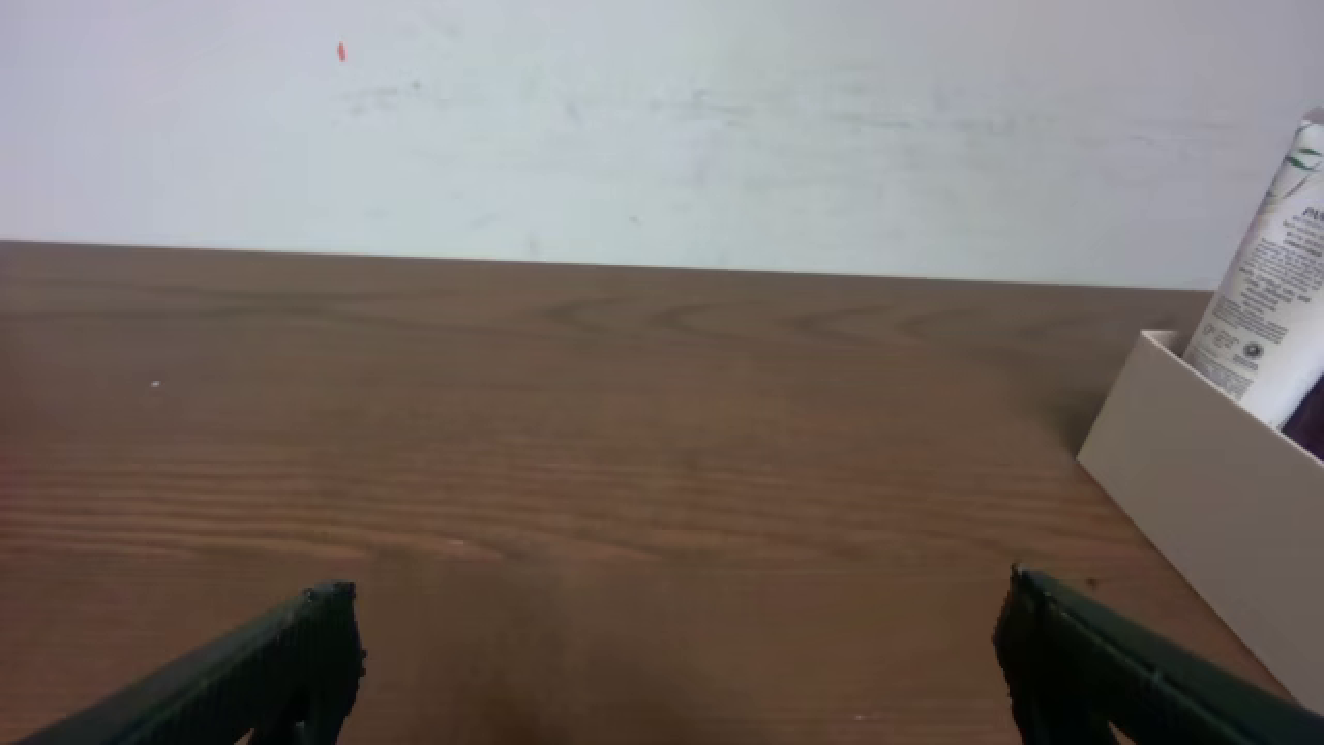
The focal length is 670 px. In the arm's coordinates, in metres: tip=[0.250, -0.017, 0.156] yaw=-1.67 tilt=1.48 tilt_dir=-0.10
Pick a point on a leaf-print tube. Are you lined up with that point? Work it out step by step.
Leaf-print tube: at (1256, 342)
Where the gripper would land, going straight down: below the image
Error right in the image ≈ 0.281 m
Error up in the image ≈ 0.212 m
Image right, in the arm's axes = (cos(yaw), sin(yaw)) = (cos(-1.67), sin(-1.67)) = (-0.099, -0.995)
Image up, in the arm's axes = (-sin(yaw), cos(yaw)) = (0.995, -0.099)
Move = error right × image right + error up × image up = 0.281 × (-0.099, -0.995) + 0.212 × (0.995, -0.099) = (0.183, -0.301) m
New position = tip + move = (0.250, -0.017) + (0.183, -0.301) = (0.433, -0.318) m
Length of the move = √(0.183² + (-0.301)²) = 0.352 m
Lined up (within 0.02 m)? 0.352 ≥ 0.02, so no
